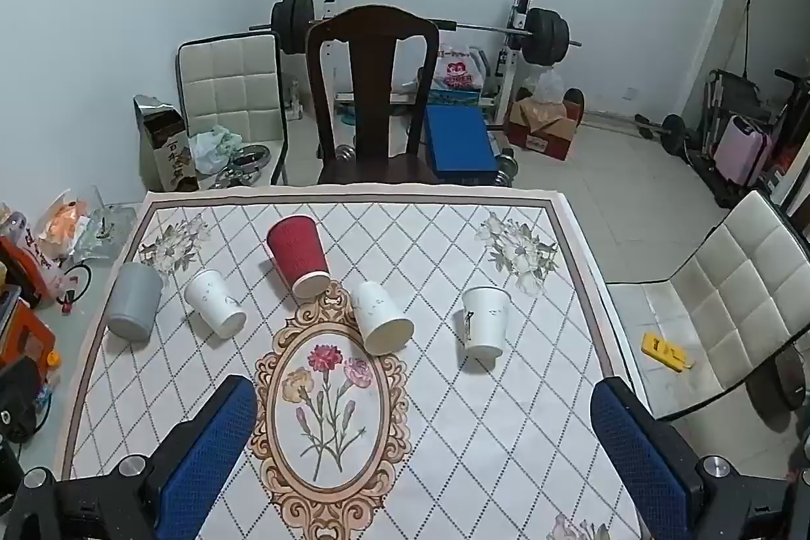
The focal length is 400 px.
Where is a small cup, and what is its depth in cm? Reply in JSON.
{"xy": [384, 326], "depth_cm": 52.1}
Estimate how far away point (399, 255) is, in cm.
68.6
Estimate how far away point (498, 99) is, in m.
2.216
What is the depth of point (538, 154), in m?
2.252
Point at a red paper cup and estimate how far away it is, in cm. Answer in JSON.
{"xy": [293, 240], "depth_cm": 59.2}
